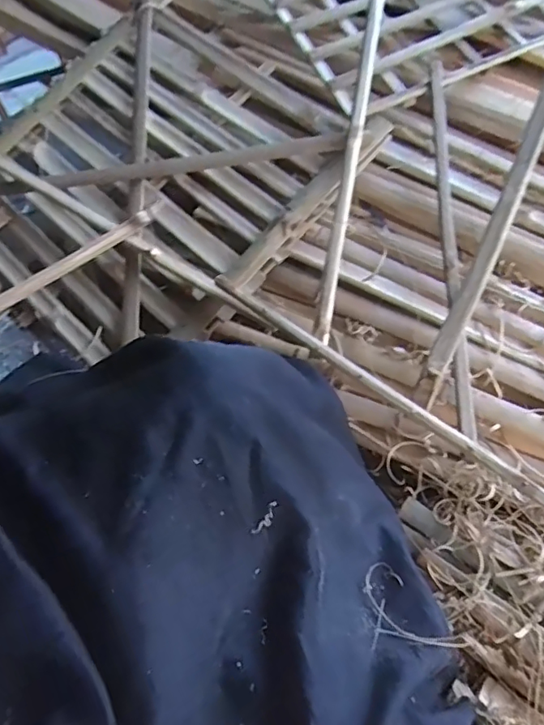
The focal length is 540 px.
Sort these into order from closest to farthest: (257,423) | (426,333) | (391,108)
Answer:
(257,423) < (426,333) < (391,108)

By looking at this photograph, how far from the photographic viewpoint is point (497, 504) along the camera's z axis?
56.3 centimetres

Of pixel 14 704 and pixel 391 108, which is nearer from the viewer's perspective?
pixel 14 704

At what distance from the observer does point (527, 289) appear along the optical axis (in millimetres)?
634

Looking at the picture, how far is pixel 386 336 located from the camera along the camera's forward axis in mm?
659

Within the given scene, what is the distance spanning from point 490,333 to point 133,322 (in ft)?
1.45

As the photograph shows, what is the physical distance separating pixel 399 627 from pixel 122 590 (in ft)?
0.77

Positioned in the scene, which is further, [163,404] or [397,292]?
[397,292]

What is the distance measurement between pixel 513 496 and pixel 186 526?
1.157 ft

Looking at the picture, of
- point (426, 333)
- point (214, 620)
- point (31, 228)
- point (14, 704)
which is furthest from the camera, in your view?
point (31, 228)

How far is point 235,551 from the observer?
16.90 inches

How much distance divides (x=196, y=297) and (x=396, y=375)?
266 mm

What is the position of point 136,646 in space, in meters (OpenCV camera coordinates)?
(-0.088, 0.187, 0.367)

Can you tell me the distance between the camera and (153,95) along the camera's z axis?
2.765 ft

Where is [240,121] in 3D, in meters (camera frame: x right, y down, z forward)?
(-0.045, -0.346, 0.767)

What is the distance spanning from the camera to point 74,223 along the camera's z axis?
811 mm

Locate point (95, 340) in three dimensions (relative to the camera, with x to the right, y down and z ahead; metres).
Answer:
(-0.227, -0.029, 0.708)

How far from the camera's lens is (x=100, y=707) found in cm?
33.3

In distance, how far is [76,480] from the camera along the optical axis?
0.43 metres

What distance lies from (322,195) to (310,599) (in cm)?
47.8

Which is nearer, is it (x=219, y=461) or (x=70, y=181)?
(x=219, y=461)

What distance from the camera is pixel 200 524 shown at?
42.0 centimetres

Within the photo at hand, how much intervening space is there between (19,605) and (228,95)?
746mm
